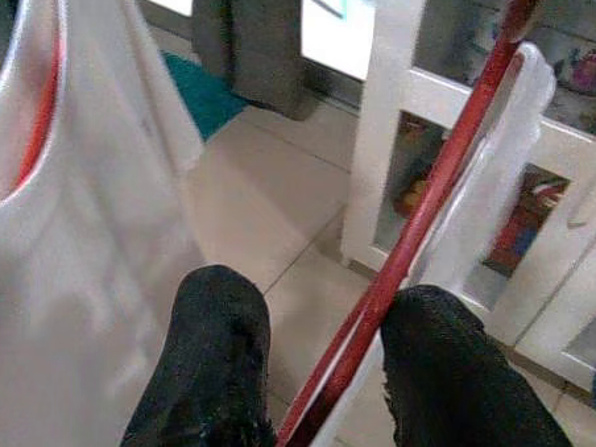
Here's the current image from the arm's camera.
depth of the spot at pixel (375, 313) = 9.5cm
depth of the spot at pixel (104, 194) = 30.0cm
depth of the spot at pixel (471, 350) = 7.6cm
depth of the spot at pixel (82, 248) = 27.7cm
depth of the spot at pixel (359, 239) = 97.9cm
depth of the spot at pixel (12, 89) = 23.3cm
